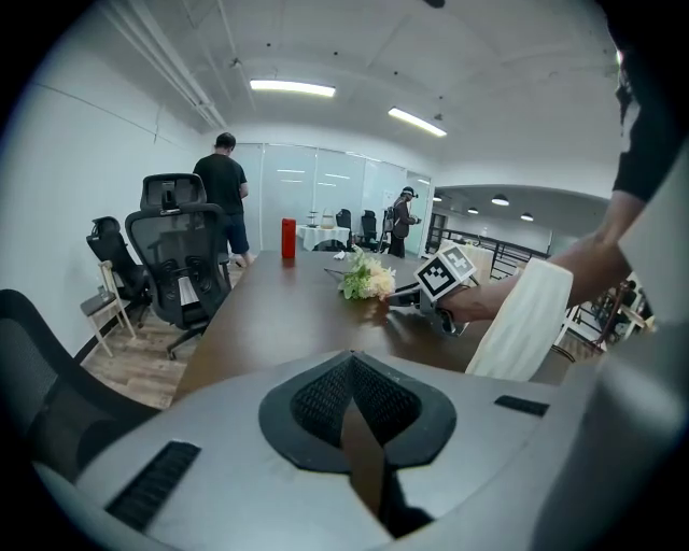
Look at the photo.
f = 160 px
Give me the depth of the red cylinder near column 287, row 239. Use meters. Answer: 0.71 m
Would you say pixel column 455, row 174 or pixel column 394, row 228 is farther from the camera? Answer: pixel column 455, row 174
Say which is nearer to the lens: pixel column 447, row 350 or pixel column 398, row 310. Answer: pixel column 447, row 350
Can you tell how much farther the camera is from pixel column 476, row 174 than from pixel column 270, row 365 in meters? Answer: 2.60 m
